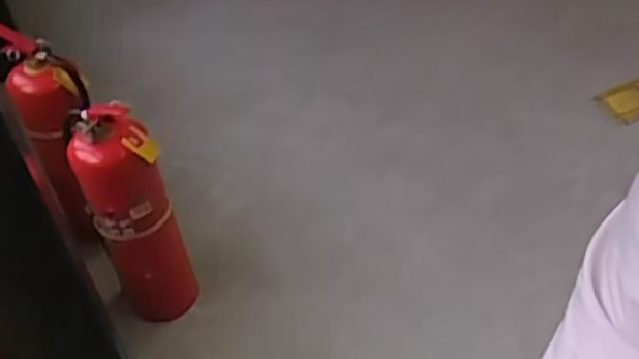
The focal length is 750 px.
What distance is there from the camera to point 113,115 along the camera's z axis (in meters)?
1.22

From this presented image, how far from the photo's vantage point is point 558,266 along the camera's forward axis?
1.42 m

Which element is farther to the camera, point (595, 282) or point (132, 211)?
point (132, 211)

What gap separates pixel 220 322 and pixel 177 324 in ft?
0.31

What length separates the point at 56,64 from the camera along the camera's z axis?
58.93 inches

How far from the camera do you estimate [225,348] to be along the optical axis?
157.2 cm

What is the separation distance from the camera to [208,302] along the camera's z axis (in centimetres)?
154.5

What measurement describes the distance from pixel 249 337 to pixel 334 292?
217 millimetres

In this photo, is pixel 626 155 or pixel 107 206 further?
pixel 626 155

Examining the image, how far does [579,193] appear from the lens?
1.51 metres

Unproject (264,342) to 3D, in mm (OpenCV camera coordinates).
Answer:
(-119, 350, 1611)

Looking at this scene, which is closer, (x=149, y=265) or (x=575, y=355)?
(x=575, y=355)

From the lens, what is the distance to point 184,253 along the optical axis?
148.8cm

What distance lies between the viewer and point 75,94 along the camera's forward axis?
1474 millimetres

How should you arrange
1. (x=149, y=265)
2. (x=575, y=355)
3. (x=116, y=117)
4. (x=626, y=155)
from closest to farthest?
(x=575, y=355) → (x=116, y=117) → (x=149, y=265) → (x=626, y=155)

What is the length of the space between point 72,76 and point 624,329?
4.478ft

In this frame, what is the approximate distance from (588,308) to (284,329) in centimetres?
131.4

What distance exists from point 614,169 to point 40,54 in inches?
46.73

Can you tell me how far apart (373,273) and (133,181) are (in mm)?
500

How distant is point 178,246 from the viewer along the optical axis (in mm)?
1466

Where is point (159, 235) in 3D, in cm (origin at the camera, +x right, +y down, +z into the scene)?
(-29.8, 10.4, 140.3)

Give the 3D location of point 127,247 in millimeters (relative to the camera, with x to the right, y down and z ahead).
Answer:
(-349, 124, 1371)

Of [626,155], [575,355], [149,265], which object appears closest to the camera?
[575,355]
